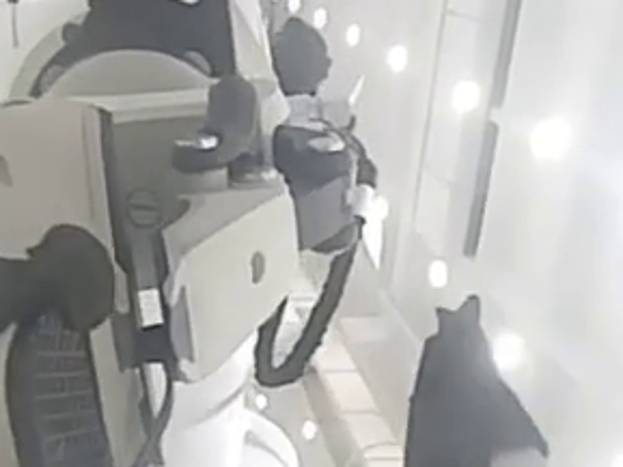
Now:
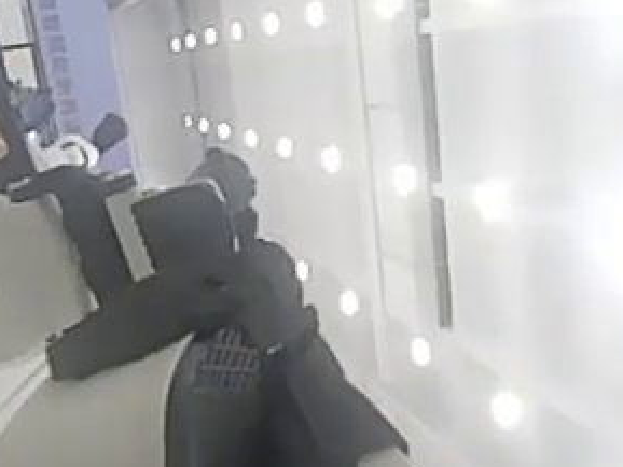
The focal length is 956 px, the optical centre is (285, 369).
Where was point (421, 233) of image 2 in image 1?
[468, 155]
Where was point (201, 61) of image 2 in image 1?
out of view
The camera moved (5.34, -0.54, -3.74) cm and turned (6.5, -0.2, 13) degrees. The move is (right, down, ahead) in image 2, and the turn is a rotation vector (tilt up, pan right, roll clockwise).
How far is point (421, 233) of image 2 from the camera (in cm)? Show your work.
In image 1: (468, 155)
Lens distortion: small
With the camera's turn undone = (468, 155) rotated by (-6.5, 0.2, -13) degrees = (428, 231)
Shift in x = 428 - 421 = 7 px, too small to triangulate
Depth by eye ≈ 698.4 cm
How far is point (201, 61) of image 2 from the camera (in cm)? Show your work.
In image 1: out of view, so can't triangulate
Depth by eye ≈ 764.5 cm
